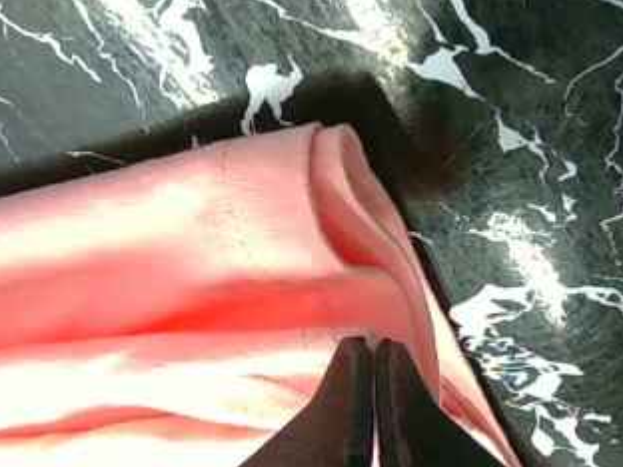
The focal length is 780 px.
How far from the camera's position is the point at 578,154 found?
5.85 inches

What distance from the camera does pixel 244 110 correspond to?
16.1 centimetres

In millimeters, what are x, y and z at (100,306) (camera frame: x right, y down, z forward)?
(-52, 18, 200)

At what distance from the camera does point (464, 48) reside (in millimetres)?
138

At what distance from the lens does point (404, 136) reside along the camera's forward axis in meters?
0.156

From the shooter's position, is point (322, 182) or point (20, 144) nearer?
point (322, 182)

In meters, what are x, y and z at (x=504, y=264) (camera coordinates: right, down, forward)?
(0.044, 0.007, 0.177)

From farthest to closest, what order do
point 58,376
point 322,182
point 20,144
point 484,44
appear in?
1. point 58,376
2. point 20,144
3. point 322,182
4. point 484,44

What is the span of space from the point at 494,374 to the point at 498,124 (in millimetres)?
88

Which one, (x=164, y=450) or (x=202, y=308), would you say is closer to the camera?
(x=202, y=308)

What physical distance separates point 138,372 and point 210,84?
0.248ft

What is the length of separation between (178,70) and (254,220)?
3.3 centimetres

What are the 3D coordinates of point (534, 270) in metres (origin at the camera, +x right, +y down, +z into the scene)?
(0.051, 0.008, 0.176)

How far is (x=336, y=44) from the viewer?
144 millimetres

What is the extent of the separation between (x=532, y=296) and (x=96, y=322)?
10.9cm

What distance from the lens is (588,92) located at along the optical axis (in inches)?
5.44

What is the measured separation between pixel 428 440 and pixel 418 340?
0.080m

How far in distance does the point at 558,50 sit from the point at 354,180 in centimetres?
4.6

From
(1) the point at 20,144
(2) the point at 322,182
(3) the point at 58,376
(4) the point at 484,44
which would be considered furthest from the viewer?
(3) the point at 58,376

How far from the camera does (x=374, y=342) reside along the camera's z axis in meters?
0.163

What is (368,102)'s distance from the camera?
0.152m

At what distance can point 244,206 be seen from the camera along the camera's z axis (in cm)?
16.4

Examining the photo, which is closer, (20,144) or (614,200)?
(614,200)
